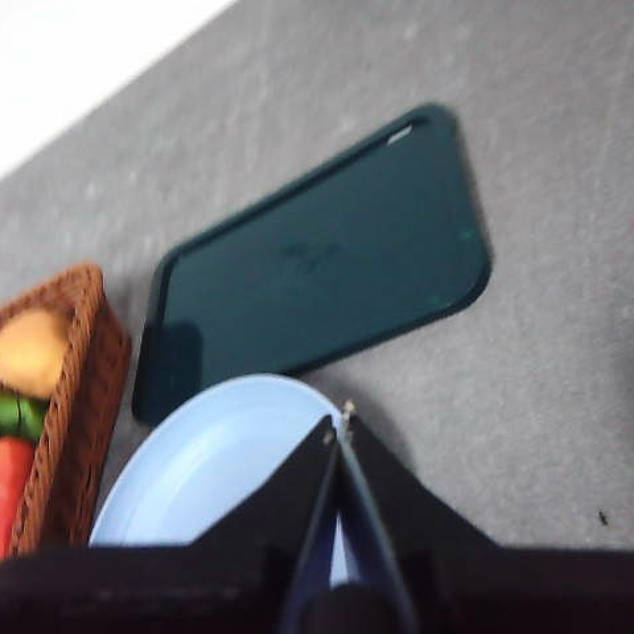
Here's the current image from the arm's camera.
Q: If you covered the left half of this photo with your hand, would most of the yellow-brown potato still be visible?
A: no
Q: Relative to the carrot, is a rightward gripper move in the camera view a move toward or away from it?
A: away from
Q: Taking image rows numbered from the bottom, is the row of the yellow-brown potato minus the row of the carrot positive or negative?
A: positive
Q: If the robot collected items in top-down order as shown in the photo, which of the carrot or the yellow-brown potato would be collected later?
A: the carrot
